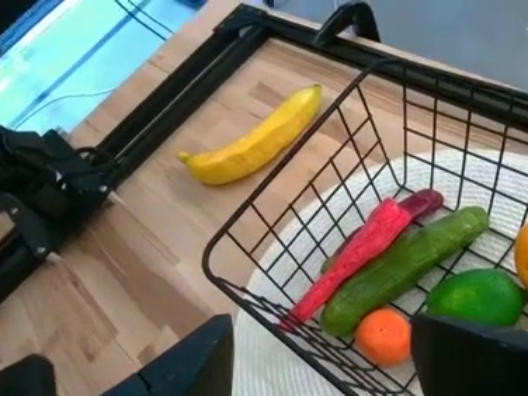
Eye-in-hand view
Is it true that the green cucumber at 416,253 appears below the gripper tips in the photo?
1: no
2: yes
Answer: 1
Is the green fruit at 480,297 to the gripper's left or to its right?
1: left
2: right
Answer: 2
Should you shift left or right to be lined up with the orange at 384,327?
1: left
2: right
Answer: 2
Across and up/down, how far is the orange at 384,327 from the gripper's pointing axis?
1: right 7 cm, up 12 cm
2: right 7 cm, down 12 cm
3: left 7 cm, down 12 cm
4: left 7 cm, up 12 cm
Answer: 2
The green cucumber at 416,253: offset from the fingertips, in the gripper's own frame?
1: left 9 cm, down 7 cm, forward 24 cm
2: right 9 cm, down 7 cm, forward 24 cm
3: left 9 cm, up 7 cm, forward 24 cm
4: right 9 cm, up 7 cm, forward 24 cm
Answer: 2
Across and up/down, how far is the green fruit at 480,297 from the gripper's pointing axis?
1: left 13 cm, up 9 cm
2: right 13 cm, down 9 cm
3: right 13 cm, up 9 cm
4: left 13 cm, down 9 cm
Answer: 2
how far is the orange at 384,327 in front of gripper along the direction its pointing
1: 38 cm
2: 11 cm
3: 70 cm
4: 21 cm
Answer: 4
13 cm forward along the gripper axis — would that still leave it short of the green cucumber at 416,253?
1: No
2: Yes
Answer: 2
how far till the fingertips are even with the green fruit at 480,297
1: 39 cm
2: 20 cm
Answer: 2
